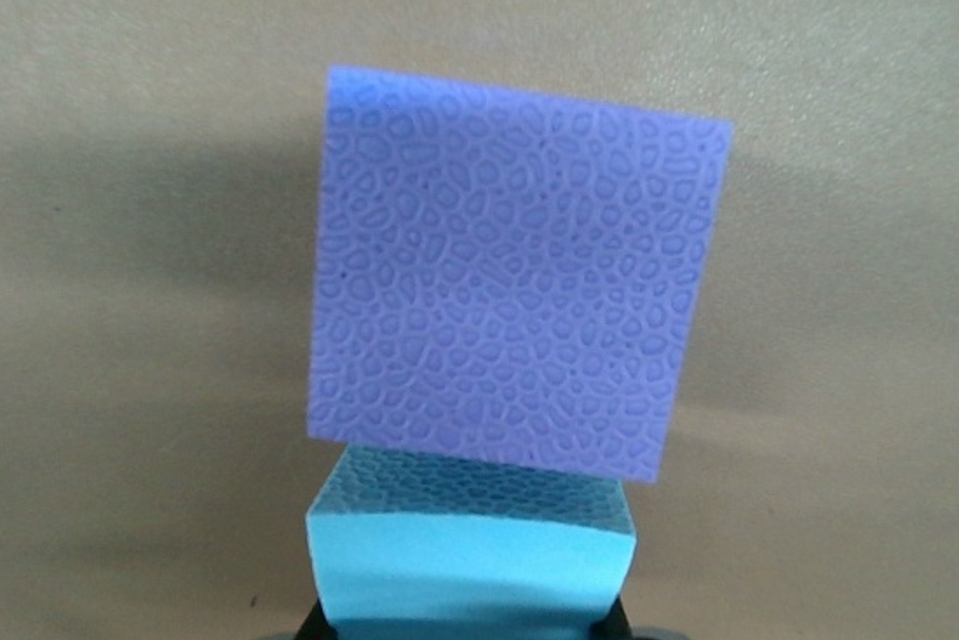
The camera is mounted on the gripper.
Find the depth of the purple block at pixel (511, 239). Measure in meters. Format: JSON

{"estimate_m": 0.100}

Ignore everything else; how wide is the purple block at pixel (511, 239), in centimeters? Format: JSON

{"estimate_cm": 5.7}

